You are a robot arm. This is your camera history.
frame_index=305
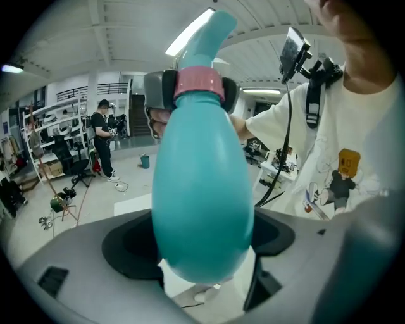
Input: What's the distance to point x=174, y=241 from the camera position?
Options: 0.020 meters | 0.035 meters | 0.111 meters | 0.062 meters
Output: 0.111 meters
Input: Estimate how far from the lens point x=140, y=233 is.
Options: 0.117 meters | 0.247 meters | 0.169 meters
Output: 0.117 meters
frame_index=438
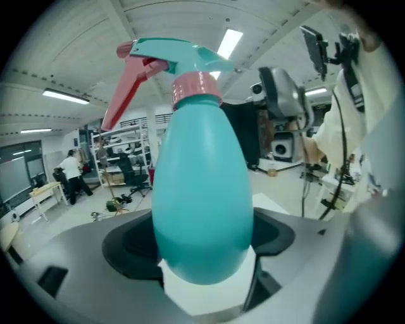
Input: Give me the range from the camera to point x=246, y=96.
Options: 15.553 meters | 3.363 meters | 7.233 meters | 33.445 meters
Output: 3.363 meters
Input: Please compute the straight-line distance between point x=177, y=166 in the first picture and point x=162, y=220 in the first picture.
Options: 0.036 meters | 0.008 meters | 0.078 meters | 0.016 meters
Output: 0.078 meters
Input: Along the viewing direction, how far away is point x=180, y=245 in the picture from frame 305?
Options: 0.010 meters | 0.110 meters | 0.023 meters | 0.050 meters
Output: 0.110 meters
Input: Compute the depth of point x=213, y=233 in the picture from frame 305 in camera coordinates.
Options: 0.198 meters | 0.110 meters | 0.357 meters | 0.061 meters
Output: 0.110 meters
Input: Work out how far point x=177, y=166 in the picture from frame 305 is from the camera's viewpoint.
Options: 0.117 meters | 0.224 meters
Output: 0.117 meters
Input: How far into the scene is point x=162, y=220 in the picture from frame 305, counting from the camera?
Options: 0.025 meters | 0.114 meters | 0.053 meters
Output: 0.114 meters
